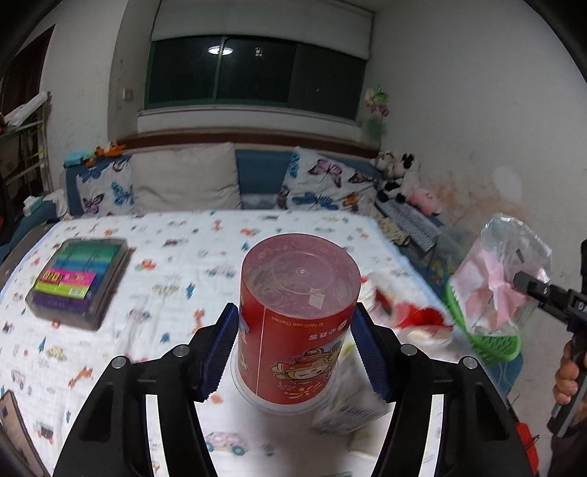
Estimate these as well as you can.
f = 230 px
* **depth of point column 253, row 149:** 1.314 m
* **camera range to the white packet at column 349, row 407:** 0.142 m
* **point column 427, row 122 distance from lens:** 1.147 m
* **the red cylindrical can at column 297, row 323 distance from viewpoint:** 0.087 m
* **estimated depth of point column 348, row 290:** 0.098 m
